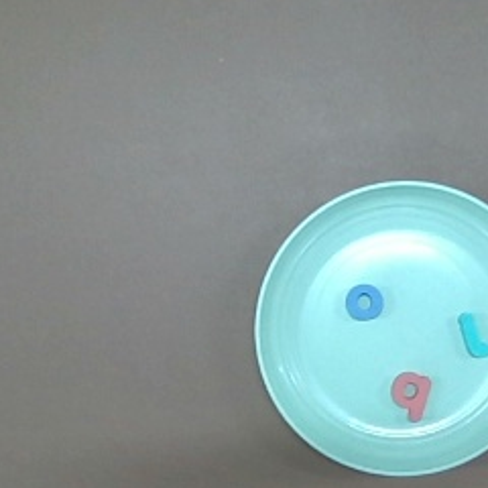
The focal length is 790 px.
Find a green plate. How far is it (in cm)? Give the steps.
Pixel: (405, 301)
Opposite edges: (403, 181), (403, 474)
Span in pixels = 474 - 181 = 293 px
True span ~ 19.7 cm
Distance from the camera = focal length * true span / span in pixels = 790 * 19.7 / 293 = 53.1 cm
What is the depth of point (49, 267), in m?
0.56
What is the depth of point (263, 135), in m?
0.54
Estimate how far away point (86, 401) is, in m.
0.56
